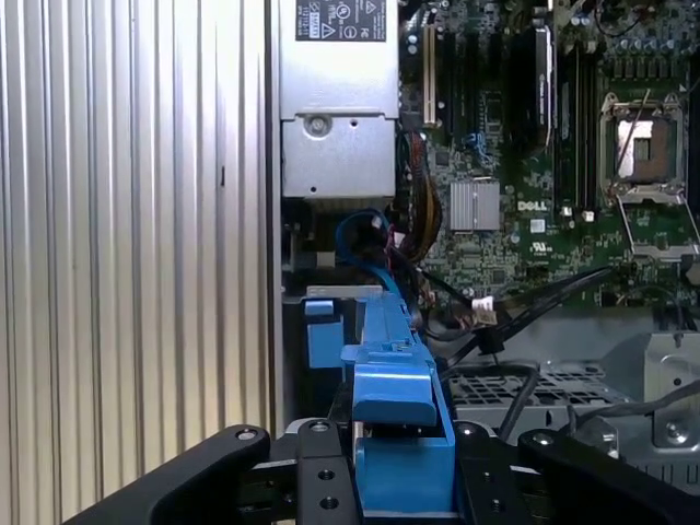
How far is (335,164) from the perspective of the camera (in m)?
0.239

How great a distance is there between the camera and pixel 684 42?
1.247 ft

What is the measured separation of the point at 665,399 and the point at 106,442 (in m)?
0.461

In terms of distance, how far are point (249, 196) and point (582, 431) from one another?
32.8cm

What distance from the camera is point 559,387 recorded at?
0.355 m

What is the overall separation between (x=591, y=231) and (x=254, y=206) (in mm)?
309

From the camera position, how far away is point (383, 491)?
0.102 meters

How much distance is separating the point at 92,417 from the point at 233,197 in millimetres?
248

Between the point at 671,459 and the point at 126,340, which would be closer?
the point at 671,459

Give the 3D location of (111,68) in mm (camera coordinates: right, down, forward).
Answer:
(-223, -184, 397)

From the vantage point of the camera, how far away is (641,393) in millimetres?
316

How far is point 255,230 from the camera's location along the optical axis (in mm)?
407

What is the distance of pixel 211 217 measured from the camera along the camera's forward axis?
1.329 feet

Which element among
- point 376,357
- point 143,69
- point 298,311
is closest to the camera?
point 376,357

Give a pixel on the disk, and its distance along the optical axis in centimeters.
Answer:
(391, 368), 11.6 centimeters

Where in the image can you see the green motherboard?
[515,175]

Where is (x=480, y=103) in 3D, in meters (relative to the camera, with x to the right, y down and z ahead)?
(0.115, -0.145, 0.380)

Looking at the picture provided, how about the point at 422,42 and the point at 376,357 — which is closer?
the point at 376,357

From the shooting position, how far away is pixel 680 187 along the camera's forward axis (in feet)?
1.256
